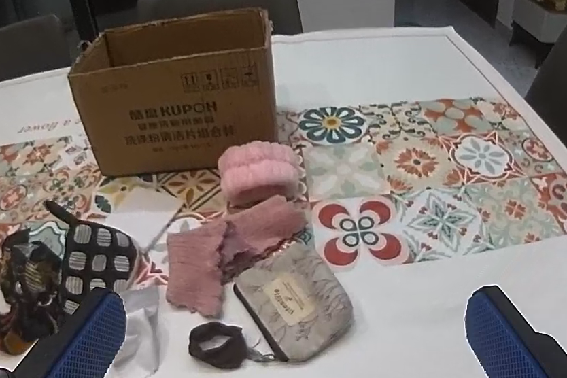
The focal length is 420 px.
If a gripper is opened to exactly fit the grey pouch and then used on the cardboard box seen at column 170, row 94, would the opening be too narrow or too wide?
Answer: too narrow
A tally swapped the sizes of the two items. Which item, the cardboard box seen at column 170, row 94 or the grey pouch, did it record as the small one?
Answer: the cardboard box
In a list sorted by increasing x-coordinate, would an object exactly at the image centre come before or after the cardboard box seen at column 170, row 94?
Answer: after
